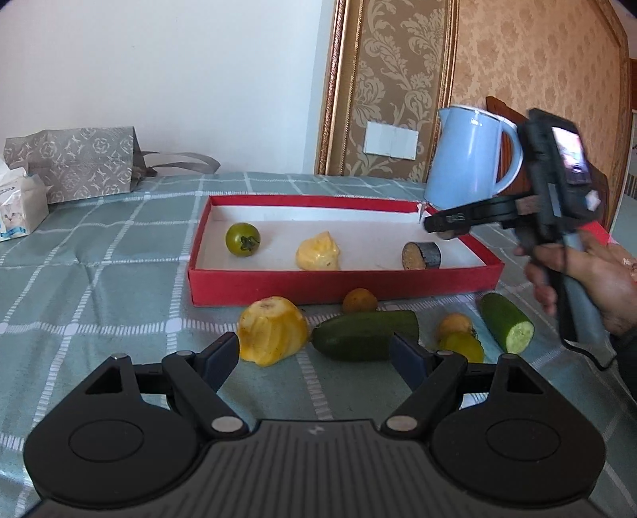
**Where would you grab the grey bag located at (84, 162), its right or left side, to pull it in toward the middle of the image? Answer in JSON.**
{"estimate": "right"}

**One statement says the grey bag located at (84, 162) is right of the image centre; another says it is left. Which should be accepted, the second or the first? Answer in JSON.**
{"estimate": "the second"}

